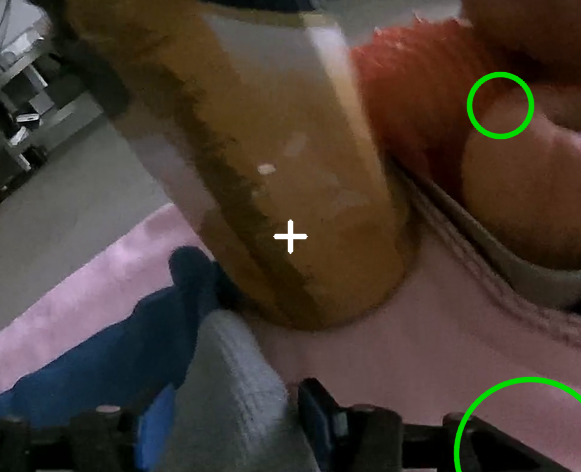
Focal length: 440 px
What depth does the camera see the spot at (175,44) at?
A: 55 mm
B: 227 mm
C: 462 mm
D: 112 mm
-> D
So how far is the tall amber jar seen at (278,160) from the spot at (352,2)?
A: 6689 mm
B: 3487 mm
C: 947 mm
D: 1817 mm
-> D
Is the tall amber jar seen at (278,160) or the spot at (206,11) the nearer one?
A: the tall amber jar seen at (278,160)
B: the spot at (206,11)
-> B
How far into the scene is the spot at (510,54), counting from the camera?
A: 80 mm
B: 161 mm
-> B
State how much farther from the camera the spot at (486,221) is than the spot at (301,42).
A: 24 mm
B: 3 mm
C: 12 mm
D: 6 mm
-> A
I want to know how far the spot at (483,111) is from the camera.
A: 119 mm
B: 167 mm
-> B
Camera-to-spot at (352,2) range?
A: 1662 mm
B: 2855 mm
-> A
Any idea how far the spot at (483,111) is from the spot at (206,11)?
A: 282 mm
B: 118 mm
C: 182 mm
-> B
